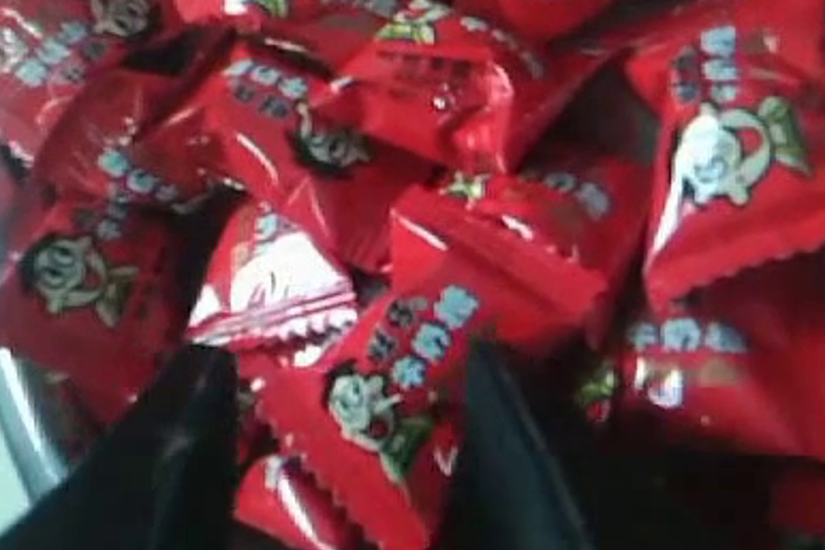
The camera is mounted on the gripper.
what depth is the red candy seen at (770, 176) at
12 cm
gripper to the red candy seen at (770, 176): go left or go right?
Right
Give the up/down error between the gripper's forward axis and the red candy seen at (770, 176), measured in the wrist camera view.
Up: 3 cm
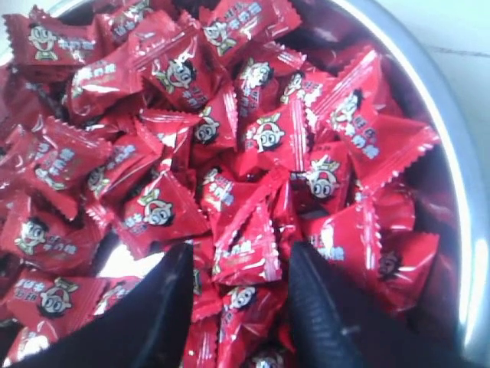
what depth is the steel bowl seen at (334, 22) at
15 cm
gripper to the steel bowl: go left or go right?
Right
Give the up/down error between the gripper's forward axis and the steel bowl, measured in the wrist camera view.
Up: 7 cm
